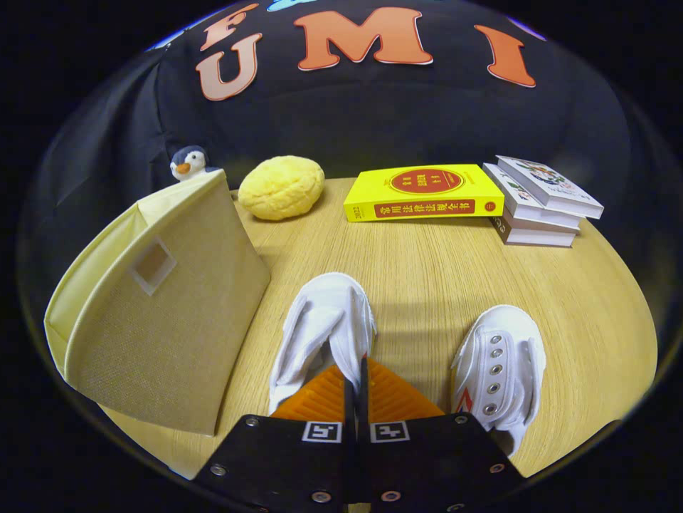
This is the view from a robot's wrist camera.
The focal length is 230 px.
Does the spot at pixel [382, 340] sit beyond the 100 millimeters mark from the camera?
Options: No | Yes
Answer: Yes
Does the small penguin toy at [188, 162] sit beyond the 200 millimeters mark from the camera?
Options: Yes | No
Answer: Yes
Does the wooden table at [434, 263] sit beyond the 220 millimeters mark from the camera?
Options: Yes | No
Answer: Yes
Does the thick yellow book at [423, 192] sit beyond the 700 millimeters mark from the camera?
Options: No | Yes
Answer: No
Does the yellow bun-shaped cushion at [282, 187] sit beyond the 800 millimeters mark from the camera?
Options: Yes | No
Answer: No
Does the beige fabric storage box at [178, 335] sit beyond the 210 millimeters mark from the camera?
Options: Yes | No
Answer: No
